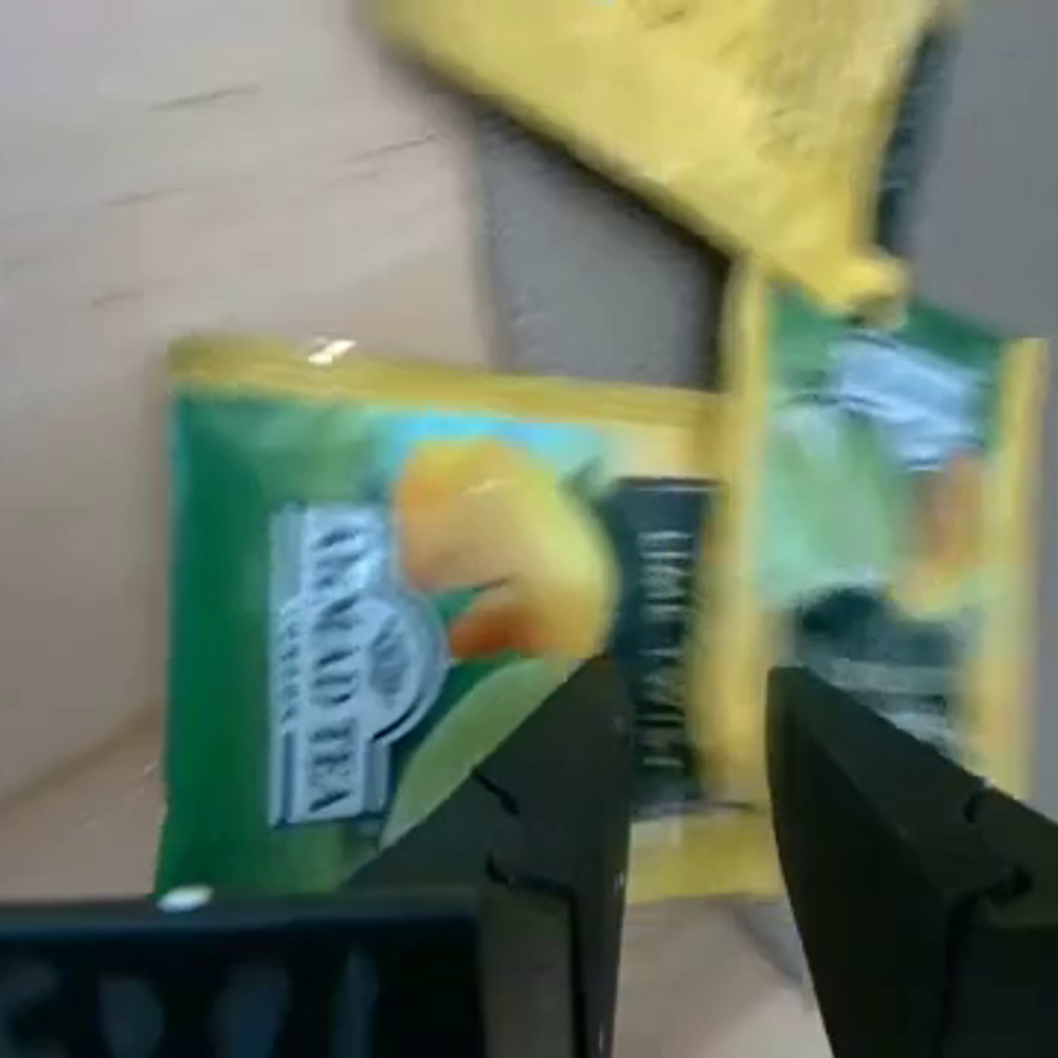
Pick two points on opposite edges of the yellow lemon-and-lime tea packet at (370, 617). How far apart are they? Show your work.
Physical size ≈ 5.7 cm
Edges: (172, 614), (689, 622)
Apparent size = √((689 − 172)² + (622 − 614)²) = 517 px
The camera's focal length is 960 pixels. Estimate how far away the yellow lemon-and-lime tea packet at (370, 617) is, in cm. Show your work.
Distance = focal length × physical size ÷ apparent size = 960 × 5.7 ÷ 517 = 10.6 cm
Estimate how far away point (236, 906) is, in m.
0.037
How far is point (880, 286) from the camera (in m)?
0.130
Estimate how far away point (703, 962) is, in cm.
12.8
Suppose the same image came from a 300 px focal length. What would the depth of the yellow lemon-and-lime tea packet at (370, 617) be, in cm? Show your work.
Distance = focal length × physical size ÷ apparent size = 300 × 5.7 ÷ 517 = 3.3 cm
